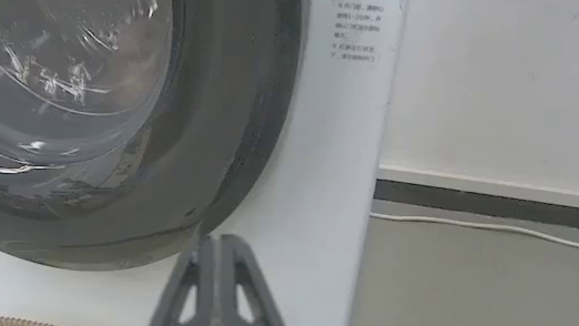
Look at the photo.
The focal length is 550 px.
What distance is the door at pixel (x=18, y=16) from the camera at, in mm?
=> 474 mm
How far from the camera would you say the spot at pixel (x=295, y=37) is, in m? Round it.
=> 0.35 m
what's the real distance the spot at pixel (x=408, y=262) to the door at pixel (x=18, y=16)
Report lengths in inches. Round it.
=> 28 in
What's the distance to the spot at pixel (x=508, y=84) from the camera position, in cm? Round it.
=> 94 cm
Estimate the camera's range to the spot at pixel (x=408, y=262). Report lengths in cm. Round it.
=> 93 cm
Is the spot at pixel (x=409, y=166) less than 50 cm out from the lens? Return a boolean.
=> False
